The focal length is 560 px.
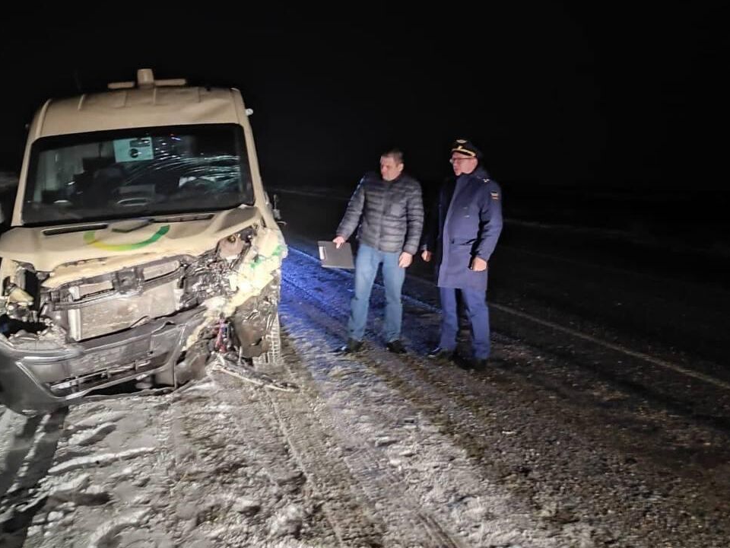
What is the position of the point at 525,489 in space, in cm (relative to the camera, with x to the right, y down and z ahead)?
(97, 130, 337)

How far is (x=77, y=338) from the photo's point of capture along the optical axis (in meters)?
3.86

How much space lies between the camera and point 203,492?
3.34 metres

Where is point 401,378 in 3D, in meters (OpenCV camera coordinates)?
(0.32, 0.93, 4.94)

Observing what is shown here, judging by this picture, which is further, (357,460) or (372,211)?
(372,211)

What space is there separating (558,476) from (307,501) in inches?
61.7

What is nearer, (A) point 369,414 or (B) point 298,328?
(A) point 369,414

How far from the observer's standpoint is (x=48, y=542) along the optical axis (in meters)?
2.93

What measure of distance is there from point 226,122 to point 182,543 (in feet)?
11.7

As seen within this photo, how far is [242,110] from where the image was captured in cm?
522

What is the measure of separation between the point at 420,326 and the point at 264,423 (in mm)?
2723

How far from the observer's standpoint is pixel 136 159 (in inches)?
194

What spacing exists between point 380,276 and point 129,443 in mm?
5595

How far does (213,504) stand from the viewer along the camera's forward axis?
3.23 metres

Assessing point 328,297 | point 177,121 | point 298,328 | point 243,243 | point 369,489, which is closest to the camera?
point 369,489

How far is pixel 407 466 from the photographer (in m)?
3.59

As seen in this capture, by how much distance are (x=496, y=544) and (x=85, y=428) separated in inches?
120

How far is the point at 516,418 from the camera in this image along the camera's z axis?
424 cm

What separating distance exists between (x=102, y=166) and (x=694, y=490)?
5082 millimetres

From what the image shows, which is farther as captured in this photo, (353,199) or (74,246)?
(353,199)

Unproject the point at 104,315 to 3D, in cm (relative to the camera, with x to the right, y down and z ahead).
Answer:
(-187, 30, 394)

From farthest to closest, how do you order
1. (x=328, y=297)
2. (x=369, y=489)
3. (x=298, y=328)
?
(x=328, y=297) > (x=298, y=328) > (x=369, y=489)

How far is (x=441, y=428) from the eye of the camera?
13.4ft
